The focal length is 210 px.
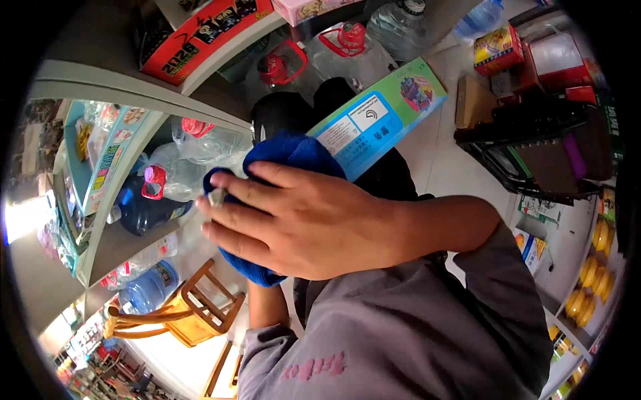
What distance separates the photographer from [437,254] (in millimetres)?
340

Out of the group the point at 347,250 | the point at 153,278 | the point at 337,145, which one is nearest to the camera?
the point at 347,250

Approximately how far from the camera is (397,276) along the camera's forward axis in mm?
309

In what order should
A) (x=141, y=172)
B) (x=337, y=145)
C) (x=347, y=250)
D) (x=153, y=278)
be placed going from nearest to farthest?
(x=347, y=250) < (x=337, y=145) < (x=141, y=172) < (x=153, y=278)

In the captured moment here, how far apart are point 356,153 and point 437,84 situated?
0.161 metres

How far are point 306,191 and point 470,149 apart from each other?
1061mm

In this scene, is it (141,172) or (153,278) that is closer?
(141,172)

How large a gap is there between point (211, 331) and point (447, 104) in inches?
66.05

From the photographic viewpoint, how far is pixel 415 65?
19.6 centimetres

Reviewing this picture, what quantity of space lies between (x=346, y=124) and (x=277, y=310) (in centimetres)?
36.3

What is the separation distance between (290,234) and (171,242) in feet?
3.525

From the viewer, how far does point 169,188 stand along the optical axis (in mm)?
547

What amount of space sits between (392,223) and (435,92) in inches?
7.52

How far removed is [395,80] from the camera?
0.195m

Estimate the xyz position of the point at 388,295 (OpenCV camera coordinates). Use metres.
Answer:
(0.094, 0.121, 0.249)

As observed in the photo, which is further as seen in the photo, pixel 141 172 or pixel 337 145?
pixel 141 172

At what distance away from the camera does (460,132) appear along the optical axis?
0.818 m

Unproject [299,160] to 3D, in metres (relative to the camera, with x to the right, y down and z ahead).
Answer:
(-0.018, -0.040, 0.174)

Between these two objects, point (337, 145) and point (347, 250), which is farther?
point (337, 145)

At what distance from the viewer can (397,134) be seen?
20.6 cm

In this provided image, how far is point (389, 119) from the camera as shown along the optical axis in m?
0.202

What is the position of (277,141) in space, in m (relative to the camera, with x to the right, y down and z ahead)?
(-0.038, -0.059, 0.178)

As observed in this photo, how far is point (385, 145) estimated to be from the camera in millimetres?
207
